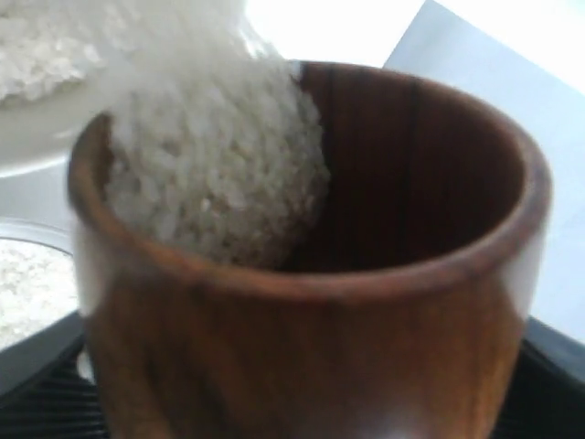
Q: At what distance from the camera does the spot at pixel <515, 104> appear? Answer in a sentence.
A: The spot at pixel <515, 104> has a depth from the camera of 414mm.
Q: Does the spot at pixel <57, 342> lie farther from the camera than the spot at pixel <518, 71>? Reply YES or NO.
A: NO
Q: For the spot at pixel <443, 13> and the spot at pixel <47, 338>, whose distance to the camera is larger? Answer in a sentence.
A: Given the spot at pixel <443, 13> and the spot at pixel <47, 338>, the farther one from the lens is the spot at pixel <443, 13>.
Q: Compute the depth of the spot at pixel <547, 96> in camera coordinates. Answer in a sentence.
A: The camera sees the spot at pixel <547, 96> at a depth of 399mm.
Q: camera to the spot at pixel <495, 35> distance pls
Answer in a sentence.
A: The spot at pixel <495, 35> sits 386mm from the camera.
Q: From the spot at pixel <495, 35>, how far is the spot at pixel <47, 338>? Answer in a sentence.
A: A string stretched from the spot at pixel <495, 35> to the spot at pixel <47, 338> would measure 409mm.
